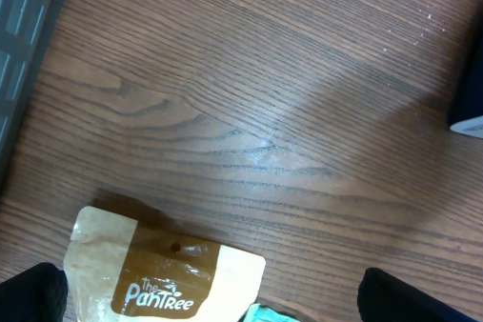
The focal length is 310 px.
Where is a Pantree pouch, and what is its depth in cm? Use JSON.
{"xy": [164, 285], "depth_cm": 22.8}
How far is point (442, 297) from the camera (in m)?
0.279
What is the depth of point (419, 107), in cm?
26.0
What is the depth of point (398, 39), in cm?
25.3
